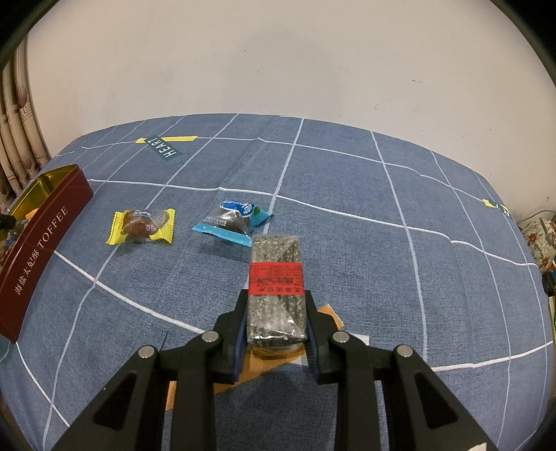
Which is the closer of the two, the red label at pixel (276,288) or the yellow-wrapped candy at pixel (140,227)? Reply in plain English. the red label
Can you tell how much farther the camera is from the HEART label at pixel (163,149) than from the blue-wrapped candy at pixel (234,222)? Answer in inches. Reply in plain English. I'd say 5.1 in.
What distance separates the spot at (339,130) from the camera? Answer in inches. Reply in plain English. Around 12.4 in.
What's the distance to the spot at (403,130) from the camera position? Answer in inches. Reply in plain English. Depth: 12.0 in.
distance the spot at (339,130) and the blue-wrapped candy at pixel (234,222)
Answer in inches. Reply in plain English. Best guess: 11.0 in.
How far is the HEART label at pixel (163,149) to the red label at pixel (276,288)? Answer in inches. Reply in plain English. Estimated: 11.6 in.
